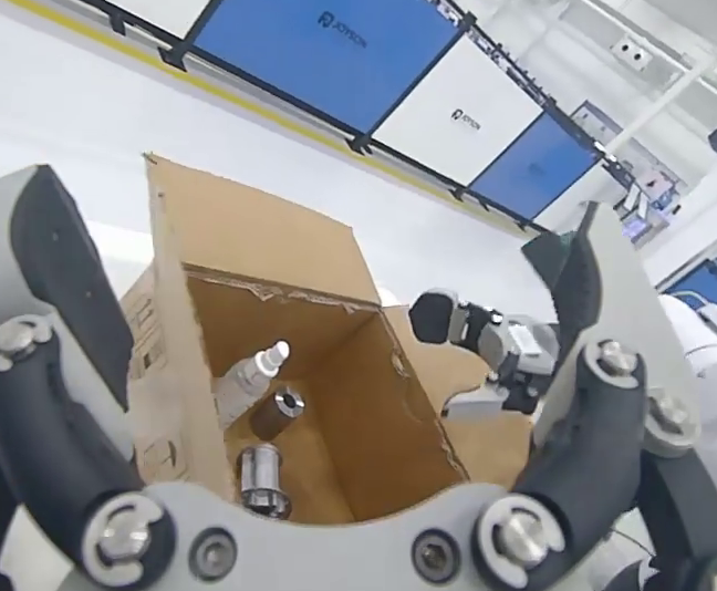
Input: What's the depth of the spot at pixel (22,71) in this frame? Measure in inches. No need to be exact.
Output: That's 65 in.
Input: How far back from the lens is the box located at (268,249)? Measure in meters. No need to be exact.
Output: 0.54 m, roughly.
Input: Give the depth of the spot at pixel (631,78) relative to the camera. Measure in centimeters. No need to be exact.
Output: 604 cm.
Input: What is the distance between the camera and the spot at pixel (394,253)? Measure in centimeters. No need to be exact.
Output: It's roughly 285 cm from the lens.
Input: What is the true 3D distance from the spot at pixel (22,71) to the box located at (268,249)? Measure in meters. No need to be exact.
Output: About 1.71 m.
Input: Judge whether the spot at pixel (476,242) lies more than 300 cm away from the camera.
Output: Yes
